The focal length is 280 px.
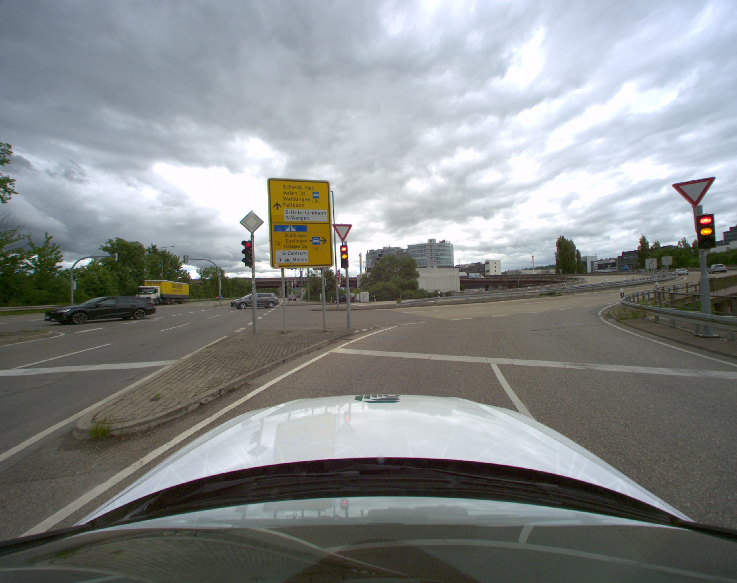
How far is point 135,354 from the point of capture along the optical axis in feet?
23.3

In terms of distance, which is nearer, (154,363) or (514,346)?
(154,363)

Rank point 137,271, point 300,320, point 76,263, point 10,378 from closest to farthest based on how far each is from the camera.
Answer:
point 10,378, point 300,320, point 76,263, point 137,271

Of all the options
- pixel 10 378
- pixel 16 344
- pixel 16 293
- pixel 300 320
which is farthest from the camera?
pixel 16 293

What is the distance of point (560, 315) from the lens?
14.3m

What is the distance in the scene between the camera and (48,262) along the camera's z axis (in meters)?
29.5

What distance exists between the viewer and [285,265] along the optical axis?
10003mm

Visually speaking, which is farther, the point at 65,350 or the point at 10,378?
the point at 65,350

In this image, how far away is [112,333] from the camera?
1121cm

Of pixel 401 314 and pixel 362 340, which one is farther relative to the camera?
pixel 401 314

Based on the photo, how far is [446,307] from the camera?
23.7 metres

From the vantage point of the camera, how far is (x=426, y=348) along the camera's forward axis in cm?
715

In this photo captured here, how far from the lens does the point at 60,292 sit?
30.4m

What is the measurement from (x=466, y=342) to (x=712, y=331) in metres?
7.09

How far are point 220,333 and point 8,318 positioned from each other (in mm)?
23554

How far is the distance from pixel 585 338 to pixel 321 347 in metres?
7.75

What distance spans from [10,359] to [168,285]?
158 ft

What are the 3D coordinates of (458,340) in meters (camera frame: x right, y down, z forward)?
(2.51, 1.48, 8.13)

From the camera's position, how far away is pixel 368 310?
22213 millimetres

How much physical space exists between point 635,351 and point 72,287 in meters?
48.1

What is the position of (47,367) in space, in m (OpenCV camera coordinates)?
(-7.02, 1.64, 5.92)

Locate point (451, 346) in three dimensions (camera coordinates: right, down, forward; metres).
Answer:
(2.08, 1.49, 7.35)

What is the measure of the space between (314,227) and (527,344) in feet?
25.9
